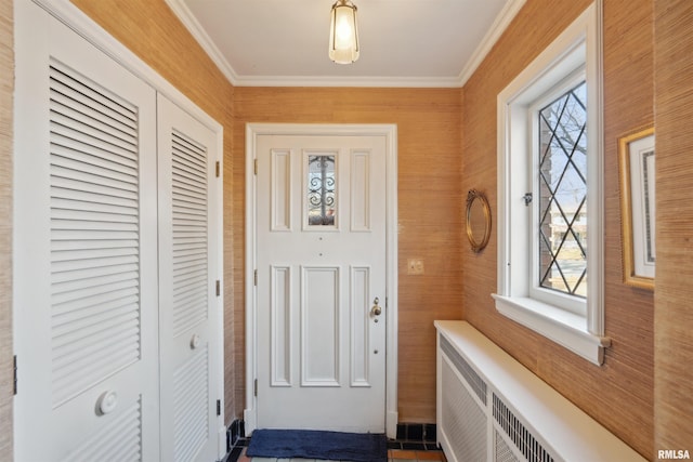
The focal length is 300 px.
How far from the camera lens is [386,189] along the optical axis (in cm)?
201

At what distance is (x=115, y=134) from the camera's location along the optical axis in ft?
3.29

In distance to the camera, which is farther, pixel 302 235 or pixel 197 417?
pixel 302 235

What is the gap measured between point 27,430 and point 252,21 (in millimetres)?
1694

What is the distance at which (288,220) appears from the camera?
6.63 feet

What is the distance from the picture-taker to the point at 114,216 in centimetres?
100

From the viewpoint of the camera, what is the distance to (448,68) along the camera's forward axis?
1.87 meters

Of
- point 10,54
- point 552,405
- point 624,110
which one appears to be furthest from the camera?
point 552,405

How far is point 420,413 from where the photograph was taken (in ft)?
6.61

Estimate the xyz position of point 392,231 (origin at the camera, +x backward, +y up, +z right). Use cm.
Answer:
(-200, 0, 31)

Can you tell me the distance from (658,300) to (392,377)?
1772 mm

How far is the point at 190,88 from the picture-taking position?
148cm

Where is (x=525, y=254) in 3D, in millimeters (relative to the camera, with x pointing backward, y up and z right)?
(-1452, -115, 866)

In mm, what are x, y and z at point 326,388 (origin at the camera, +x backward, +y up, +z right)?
(-2033, -1070, -136)

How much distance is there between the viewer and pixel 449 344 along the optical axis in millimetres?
1716

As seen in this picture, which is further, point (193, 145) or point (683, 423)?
point (193, 145)

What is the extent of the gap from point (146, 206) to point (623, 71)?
1.59m

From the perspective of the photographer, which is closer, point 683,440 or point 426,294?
point 683,440

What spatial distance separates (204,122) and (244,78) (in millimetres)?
573

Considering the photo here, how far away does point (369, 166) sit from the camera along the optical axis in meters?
2.01

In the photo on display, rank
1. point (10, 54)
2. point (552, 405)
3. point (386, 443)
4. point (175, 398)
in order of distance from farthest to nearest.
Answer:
1. point (386, 443)
2. point (175, 398)
3. point (552, 405)
4. point (10, 54)

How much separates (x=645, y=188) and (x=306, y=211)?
1.63 m

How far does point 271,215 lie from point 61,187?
48.6 inches
